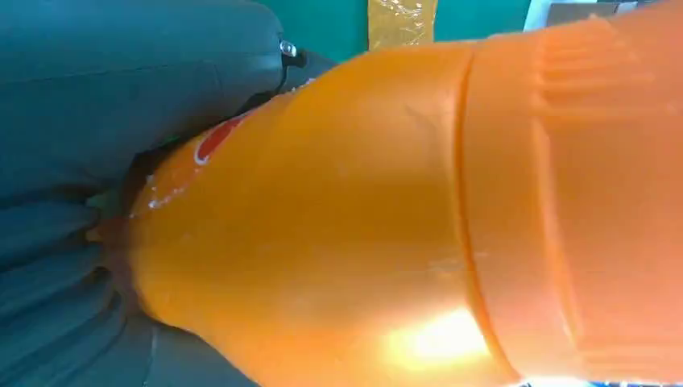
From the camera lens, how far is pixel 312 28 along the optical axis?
31.1cm

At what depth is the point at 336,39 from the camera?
1.090ft

